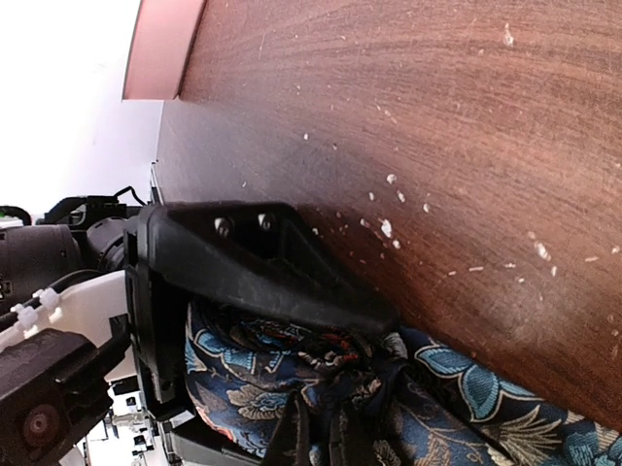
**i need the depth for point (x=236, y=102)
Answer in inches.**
8.4 in.

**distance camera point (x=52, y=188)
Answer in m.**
0.579 m.

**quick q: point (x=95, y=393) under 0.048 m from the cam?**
Nope.

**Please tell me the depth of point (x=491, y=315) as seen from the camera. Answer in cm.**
7.1 cm.

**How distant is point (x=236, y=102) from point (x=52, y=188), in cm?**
65.2 cm.

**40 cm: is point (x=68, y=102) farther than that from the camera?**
Yep.

